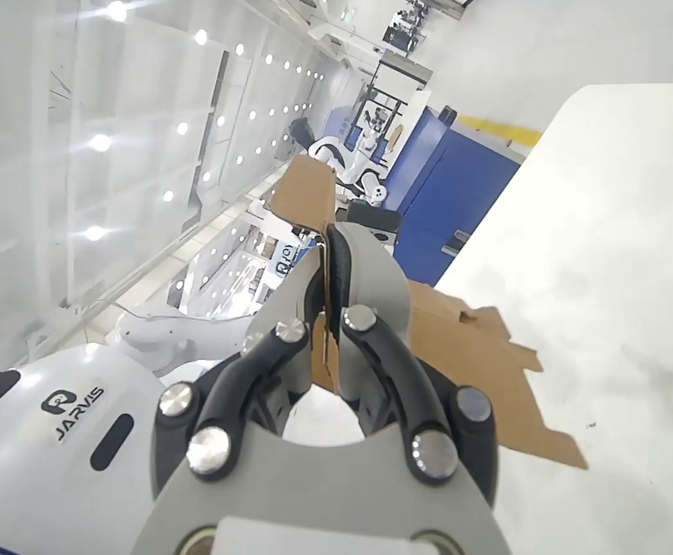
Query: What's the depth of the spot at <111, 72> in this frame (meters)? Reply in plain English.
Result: From the viewpoint of this photo, the spot at <111, 72> is 3.00 m away.
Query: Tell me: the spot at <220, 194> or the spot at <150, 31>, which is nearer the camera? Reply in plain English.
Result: In the comparison between the spot at <220, 194> and the spot at <150, 31>, the closer to the camera is the spot at <150, 31>.
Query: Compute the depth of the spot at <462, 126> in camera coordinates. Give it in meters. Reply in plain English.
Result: The distance between the lens and the spot at <462, 126> is 0.97 m.
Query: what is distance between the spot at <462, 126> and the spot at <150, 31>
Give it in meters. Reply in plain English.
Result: The actual distance between the spot at <462, 126> and the spot at <150, 31> is close to 4.33 m.
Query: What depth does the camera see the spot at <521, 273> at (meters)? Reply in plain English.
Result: In camera coordinates, the spot at <521, 273> has a depth of 0.54 m.
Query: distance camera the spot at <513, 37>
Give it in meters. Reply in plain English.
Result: The range from the camera to the spot at <513, 37> is 2.78 m.
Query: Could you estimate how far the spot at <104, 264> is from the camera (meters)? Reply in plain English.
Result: From the lens, the spot at <104, 264> is about 4.03 m away.
